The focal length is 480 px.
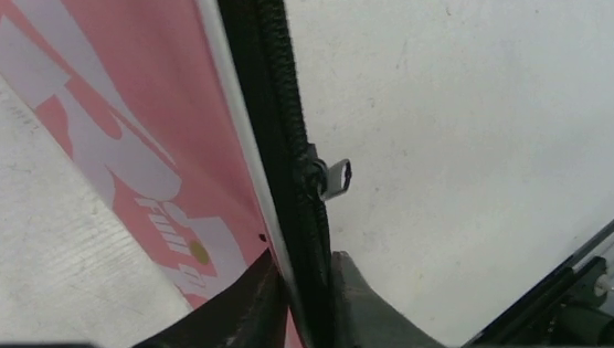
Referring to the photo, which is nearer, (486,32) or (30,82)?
(30,82)

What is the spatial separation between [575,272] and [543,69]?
258 millimetres

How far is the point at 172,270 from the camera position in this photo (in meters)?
0.287

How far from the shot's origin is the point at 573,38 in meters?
0.470

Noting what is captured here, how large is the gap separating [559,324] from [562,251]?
83 mm

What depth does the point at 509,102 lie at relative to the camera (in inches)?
17.27

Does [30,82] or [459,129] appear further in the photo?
[459,129]

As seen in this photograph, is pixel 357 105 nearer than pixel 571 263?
Yes

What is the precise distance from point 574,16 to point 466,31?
0.150m

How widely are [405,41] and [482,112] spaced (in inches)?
4.25

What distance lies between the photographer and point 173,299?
12.19 inches

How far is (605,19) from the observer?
49.1 centimetres

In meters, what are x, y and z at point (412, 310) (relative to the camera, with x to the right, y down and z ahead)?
(0.096, 0.124, 0.423)

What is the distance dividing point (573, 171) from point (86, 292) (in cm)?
48.6

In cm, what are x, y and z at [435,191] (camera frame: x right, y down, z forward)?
(11.2, 1.6, 41.1)

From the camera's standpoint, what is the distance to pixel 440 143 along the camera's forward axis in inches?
15.90

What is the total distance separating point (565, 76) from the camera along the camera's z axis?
1.557 ft

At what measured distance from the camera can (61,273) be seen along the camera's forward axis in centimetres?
27.4

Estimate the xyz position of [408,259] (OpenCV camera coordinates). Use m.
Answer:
(0.088, 0.074, 0.410)

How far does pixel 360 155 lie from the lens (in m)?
0.365

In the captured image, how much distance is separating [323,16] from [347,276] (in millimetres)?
253

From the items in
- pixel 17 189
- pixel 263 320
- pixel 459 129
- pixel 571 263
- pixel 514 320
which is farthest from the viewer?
pixel 571 263

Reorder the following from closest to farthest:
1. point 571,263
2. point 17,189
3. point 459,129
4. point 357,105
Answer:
point 17,189 < point 357,105 < point 459,129 < point 571,263
